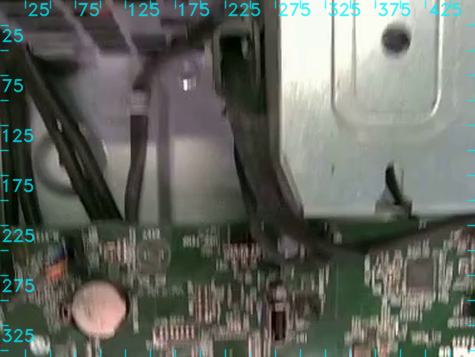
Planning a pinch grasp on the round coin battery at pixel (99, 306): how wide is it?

Approx. 0.8 inches

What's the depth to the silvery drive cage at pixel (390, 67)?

Approx. 4.0 inches

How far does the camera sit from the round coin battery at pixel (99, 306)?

Approx. 7.1 inches

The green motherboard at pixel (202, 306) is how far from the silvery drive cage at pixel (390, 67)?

Approx. 4.5 inches

